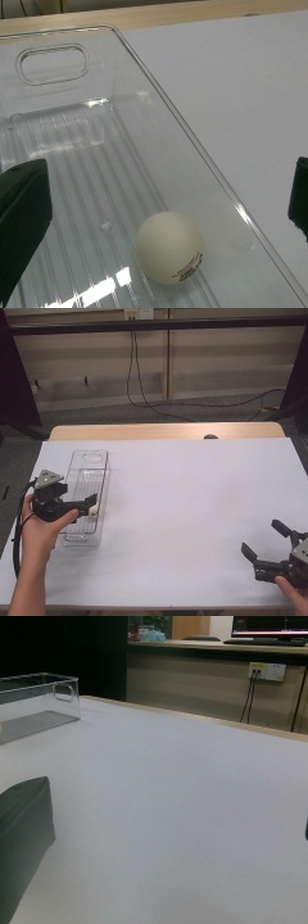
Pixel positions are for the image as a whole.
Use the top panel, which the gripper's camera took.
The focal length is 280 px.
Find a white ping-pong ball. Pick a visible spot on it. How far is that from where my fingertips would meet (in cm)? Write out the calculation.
Where the fingertips would meet: pixel (166, 172), depth ≈ 11.4 cm
White ping-pong ball: pixel (168, 248), depth ≈ 14.7 cm
Ahead = object depth − fingertip depth = 14.7 − 11.4 = 3.3 cm
Right of the fingertips ≈ 0.4 cm
Down from the fingertips ≈ 4.2 cm
Total distance = √(ahead² + right² + down²) = √(3.3² + 0.4² + 4.2²) = 5.4 cm
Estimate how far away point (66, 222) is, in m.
0.190
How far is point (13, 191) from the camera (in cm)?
7.3
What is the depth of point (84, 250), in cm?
18.0
